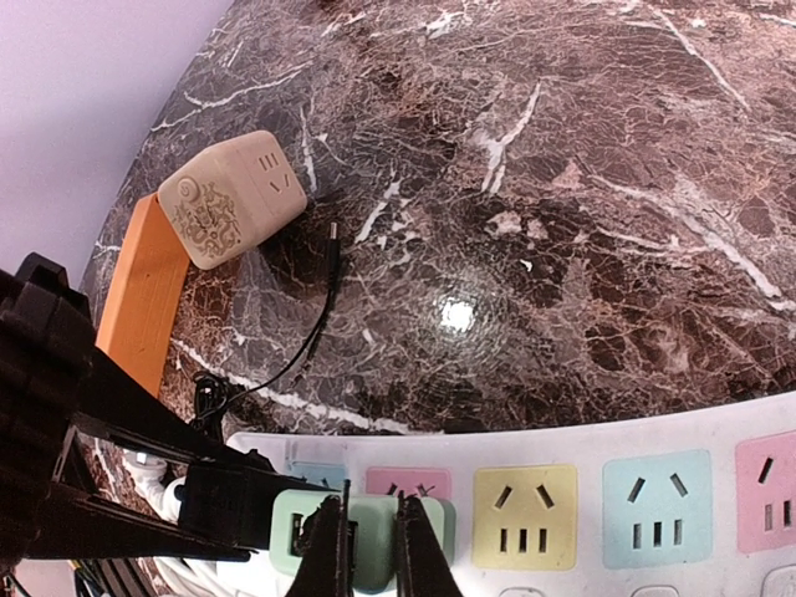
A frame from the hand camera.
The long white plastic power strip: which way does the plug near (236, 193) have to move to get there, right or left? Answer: right
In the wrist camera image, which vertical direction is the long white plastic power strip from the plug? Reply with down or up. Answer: down
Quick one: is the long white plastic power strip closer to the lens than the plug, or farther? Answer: closer
